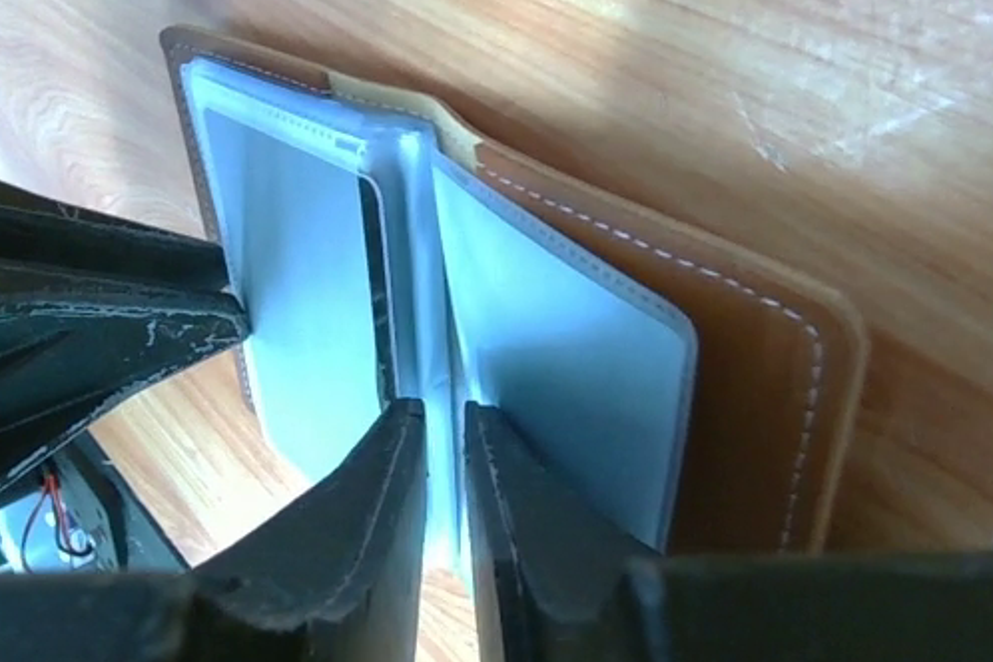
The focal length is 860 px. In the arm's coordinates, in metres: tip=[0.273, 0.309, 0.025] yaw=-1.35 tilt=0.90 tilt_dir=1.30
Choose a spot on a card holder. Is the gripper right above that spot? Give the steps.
Card holder: at (778, 328)
Where the gripper would land: (450, 403)
Gap right in the picture ≈ 0.055 m
Gap up in the picture ≈ 0.036 m
Picture right, in the arm's axes = (cos(yaw), sin(yaw)) = (cos(-1.35), sin(-1.35)) = (0.219, -0.976)
Picture up, in the arm's axes = (-sin(yaw), cos(yaw)) = (0.976, 0.219)
Move = gap right * picture right + gap up * picture up = 0.055 * (0.219, -0.976) + 0.036 * (0.976, 0.219) = (0.047, -0.046) m
New position = tip + move = (0.273, 0.309) + (0.047, -0.046) = (0.320, 0.263) m
Distance to move = sqrt(0.047^2 + (-0.046)^2) = 0.066 m
Lined up (within 0.02 m)? 0.066 >= 0.02, so no
